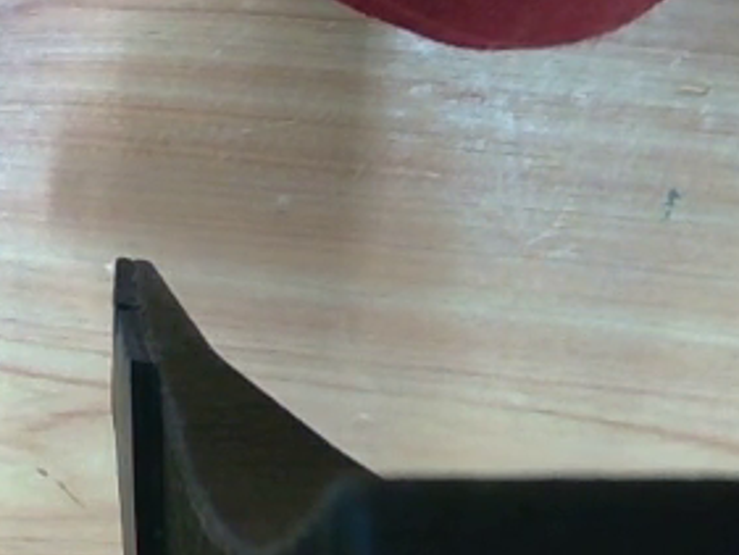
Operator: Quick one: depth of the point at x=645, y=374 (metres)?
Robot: 0.177 meters.
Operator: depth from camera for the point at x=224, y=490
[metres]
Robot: 0.075 meters.
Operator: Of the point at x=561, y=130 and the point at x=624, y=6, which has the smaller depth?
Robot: The point at x=624, y=6.
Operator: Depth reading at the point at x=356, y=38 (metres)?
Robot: 0.152 meters.
